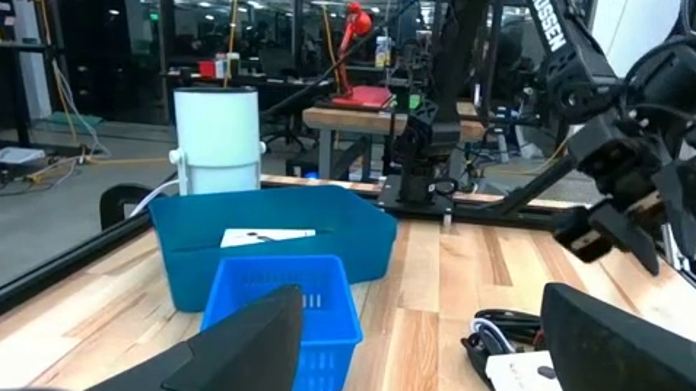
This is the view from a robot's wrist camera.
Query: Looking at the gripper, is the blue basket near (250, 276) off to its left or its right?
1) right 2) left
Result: 2
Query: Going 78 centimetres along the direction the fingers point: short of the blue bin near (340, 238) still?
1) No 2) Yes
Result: 1
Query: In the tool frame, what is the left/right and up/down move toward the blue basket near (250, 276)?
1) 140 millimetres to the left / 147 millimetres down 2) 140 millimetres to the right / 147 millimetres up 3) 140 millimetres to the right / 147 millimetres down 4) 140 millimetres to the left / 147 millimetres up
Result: 1
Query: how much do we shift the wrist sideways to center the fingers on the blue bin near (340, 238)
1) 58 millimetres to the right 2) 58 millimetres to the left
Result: 2
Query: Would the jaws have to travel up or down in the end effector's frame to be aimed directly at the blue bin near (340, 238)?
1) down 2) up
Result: 1
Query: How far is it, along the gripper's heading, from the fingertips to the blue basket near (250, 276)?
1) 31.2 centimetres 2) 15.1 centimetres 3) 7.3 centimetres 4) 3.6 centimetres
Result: 1
